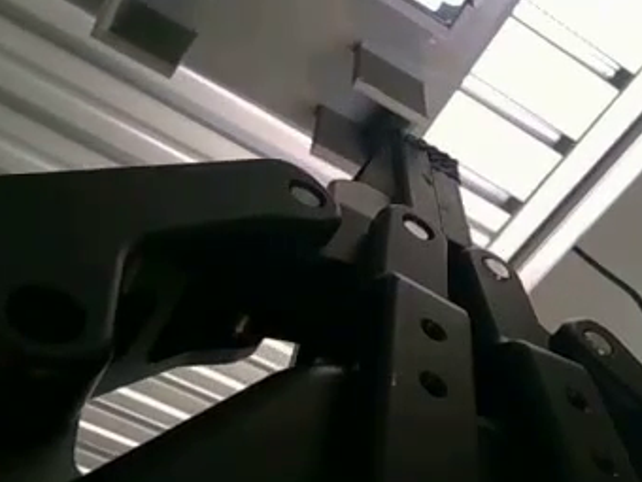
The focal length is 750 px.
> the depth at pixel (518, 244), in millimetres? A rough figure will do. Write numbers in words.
Three hundred seventy-five millimetres
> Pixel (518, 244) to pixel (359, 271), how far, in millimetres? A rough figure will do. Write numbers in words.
Two hundred eighty-three millimetres
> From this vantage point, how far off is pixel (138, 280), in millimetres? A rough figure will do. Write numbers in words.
Ninety-two millimetres
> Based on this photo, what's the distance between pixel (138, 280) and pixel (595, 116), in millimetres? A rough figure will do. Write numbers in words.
Two hundred eighty-nine millimetres
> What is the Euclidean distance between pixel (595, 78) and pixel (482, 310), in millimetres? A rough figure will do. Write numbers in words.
Two hundred forty-nine millimetres
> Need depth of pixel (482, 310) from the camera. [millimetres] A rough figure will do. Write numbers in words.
One hundred nine millimetres
